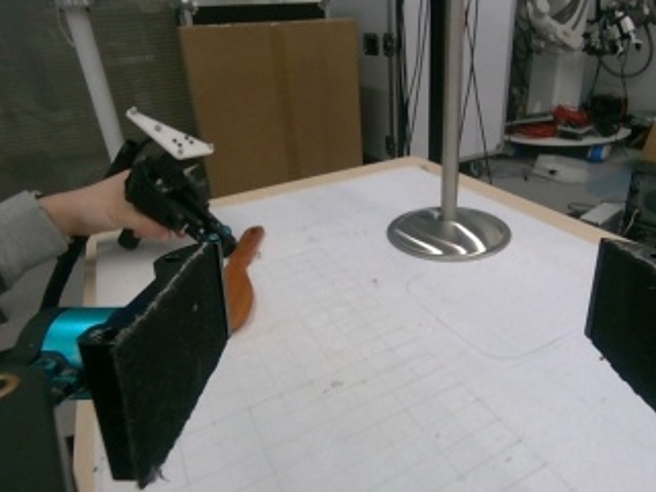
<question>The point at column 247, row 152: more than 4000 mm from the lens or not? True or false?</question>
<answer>False.</answer>
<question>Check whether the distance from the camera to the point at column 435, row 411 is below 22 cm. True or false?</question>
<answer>False.</answer>
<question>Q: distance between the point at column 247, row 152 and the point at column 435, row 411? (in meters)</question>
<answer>1.859</answer>
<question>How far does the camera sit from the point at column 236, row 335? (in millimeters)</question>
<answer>396</answer>
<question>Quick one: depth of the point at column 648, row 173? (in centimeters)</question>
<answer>148.7</answer>
